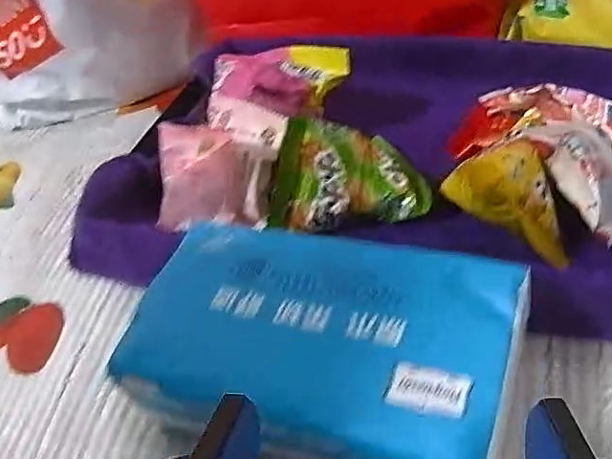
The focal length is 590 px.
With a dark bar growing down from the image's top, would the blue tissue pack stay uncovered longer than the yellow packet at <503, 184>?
yes
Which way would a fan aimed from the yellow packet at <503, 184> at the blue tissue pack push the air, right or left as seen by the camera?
left
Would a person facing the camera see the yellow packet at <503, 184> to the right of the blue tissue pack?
no
